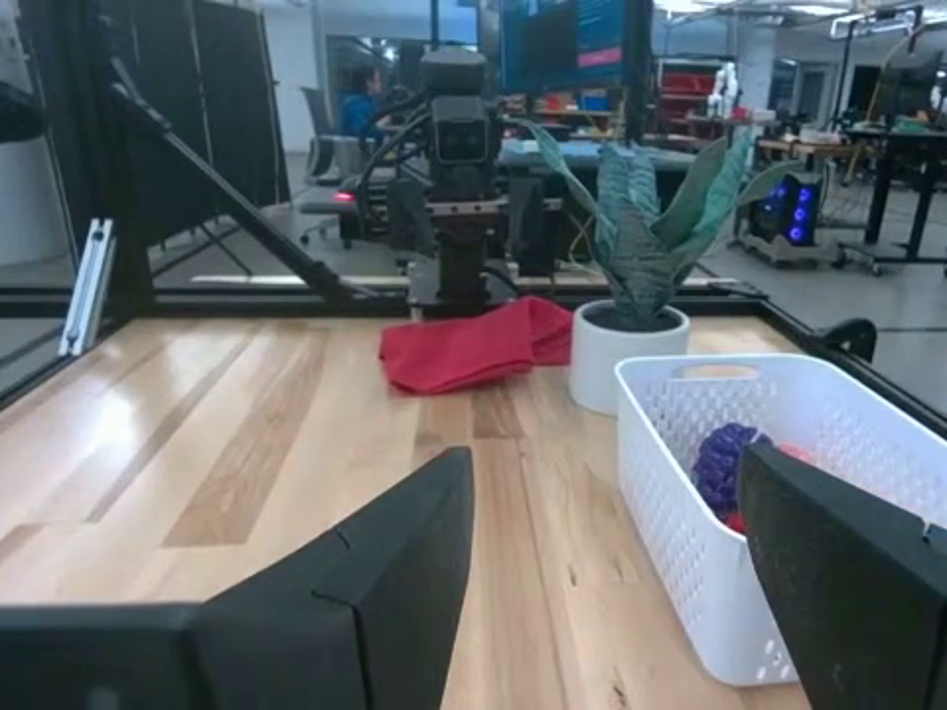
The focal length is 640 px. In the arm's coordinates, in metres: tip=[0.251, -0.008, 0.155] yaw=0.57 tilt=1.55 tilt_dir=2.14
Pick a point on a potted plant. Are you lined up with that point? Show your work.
Potted plant: at (652, 243)
Going straight down, the gripper lands: below the image
Offset right in the image ≈ 0.070 m
Offset up in the image ≈ 0.377 m
Image right, in the arm's axes = (cos(yaw), sin(yaw)) = (cos(0.57), sin(0.57)) = (0.842, 0.540)
Image up, in the arm's axes = (-sin(yaw), cos(yaw)) = (-0.540, 0.842)
Move = offset right × image right + offset up × image up = 0.070 × (0.842, 0.540) + 0.377 × (-0.540, 0.842) = (-0.145, 0.355) m
Target = tip + move = (0.251, -0.008) + (-0.145, 0.355) = (0.106, 0.347) m
Distance to move = √((-0.145)² + 0.355²) = 0.383 m
Lined up (within 0.02 m)? 0.383 ≥ 0.02, so no
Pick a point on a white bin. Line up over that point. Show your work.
White bin: at (792, 395)
Going straight down, the gripper lands: below the image
Offset right in the image ≈ 0.167 m
Offset up in the image ≈ 0.299 m
Image right, in the arm's axes = (cos(yaw), sin(yaw)) = (cos(0.57), sin(0.57)) = (0.842, 0.540)
Image up, in the arm's axes = (-sin(yaw), cos(yaw)) = (-0.540, 0.842)
Move = offset right × image right + offset up × image up = 0.167 × (0.842, 0.540) + 0.299 × (-0.540, 0.842) = (-0.021, 0.342) m
Target = tip + move = (0.251, -0.008) + (-0.021, 0.342) = (0.230, 0.334) m
Distance to move = √((-0.021)² + 0.342²) = 0.343 m
Lined up before the move (within 0.02 m)? 0.343 ≥ 0.02, so no
